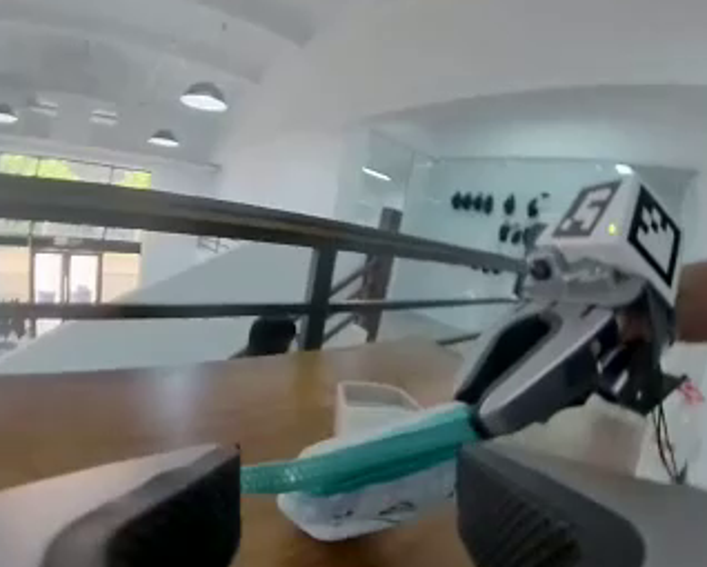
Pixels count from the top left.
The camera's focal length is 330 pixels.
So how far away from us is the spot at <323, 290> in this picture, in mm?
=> 891
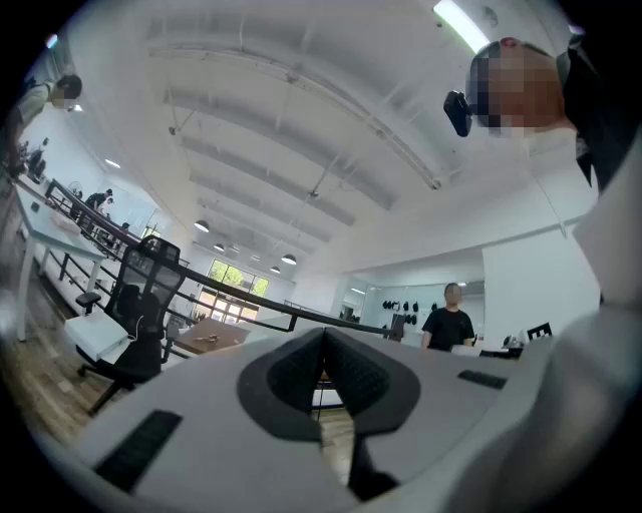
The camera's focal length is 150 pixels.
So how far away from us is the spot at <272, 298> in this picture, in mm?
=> 6344
